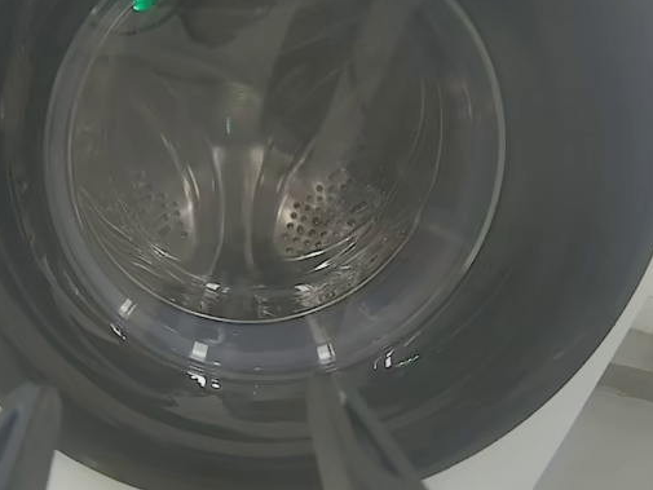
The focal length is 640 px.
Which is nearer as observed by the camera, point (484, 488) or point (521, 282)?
point (521, 282)

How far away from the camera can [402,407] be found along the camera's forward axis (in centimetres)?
45.6

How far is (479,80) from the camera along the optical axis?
40.4cm

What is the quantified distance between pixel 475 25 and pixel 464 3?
1.4 centimetres

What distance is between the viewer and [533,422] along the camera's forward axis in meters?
0.524

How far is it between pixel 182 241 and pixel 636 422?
1190mm

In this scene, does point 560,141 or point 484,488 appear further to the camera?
point 484,488

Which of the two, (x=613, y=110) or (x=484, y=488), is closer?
(x=613, y=110)

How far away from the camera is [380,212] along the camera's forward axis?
0.469 meters

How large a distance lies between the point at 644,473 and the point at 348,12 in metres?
1.059

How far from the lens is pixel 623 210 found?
1.346ft

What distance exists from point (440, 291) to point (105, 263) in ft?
0.754

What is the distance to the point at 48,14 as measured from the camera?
0.340 metres

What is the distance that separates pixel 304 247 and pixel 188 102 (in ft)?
0.443

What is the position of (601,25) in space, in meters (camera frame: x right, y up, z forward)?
(0.140, 0.114, 0.372)

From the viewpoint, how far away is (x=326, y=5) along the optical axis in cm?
39.4

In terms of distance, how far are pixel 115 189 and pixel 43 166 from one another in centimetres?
5.4

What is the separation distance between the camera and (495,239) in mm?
436

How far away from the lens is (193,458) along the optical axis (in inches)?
17.43

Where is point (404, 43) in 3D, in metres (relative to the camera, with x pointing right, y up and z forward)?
(0.044, 0.120, 0.407)

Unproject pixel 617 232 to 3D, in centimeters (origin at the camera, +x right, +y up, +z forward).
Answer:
(16.7, 0.7, 41.6)
